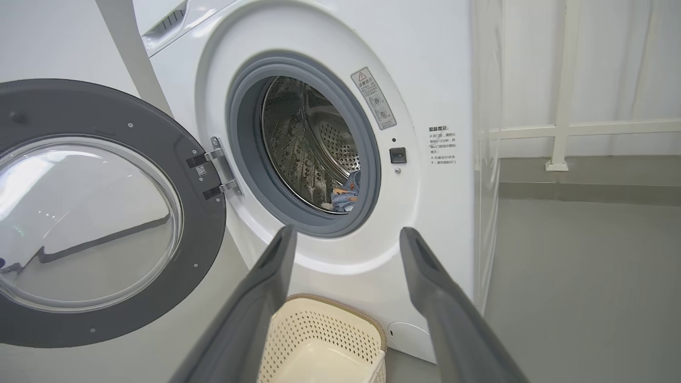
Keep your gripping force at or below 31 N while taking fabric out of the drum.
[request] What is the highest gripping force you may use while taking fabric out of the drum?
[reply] 31 N
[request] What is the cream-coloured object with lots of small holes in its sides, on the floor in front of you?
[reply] It is a basket.
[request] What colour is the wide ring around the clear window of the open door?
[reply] Dark grey
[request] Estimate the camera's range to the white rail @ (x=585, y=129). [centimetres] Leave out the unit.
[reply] 81.9
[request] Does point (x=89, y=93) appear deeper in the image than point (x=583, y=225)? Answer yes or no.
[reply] No.
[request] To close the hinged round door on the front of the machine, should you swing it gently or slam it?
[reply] Gently
